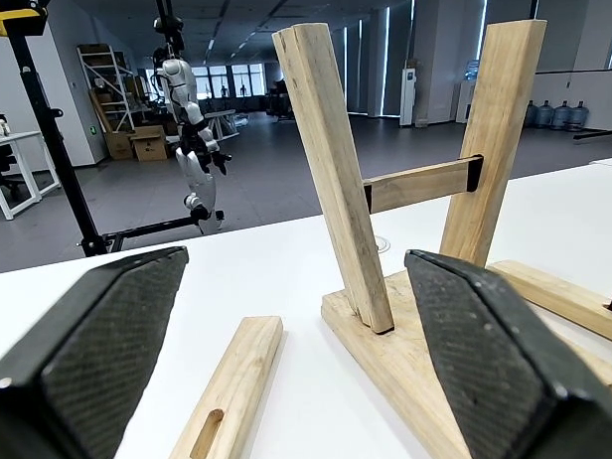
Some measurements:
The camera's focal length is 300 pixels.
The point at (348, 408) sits 20.4 cm from the camera.
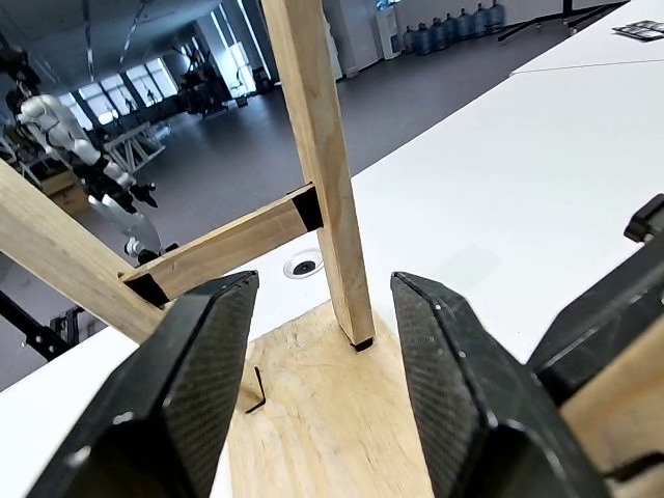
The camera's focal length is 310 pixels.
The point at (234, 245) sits 17.1 cm from the camera.
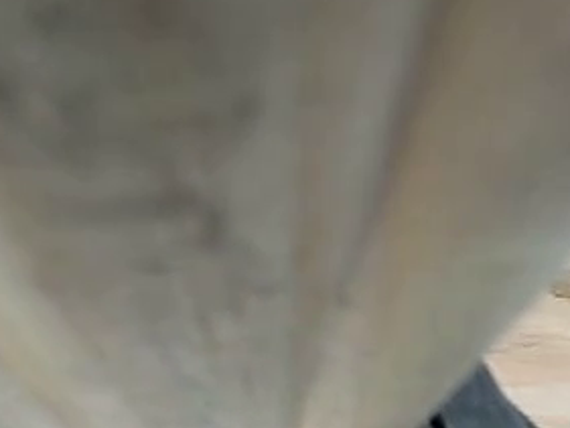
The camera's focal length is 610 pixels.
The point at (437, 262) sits 4.8 cm from the camera.
